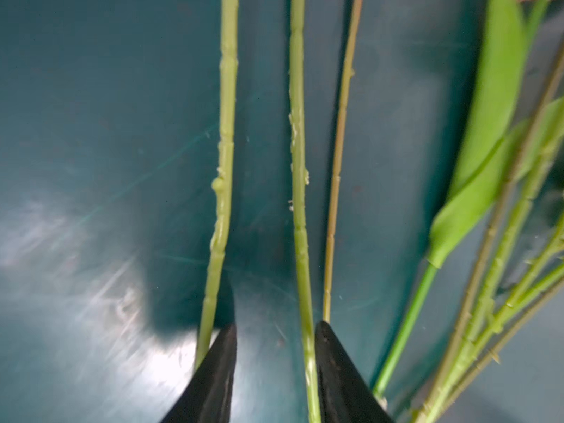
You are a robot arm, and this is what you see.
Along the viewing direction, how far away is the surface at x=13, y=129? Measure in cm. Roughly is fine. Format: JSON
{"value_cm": 6}
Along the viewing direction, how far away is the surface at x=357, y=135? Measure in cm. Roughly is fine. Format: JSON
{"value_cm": 10}
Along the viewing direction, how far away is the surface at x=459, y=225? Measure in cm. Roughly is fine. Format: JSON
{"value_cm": 12}
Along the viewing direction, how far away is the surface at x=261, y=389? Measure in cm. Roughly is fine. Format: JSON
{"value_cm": 11}
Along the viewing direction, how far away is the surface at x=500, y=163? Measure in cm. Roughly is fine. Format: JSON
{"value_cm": 11}
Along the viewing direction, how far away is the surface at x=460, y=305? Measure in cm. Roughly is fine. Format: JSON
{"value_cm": 14}
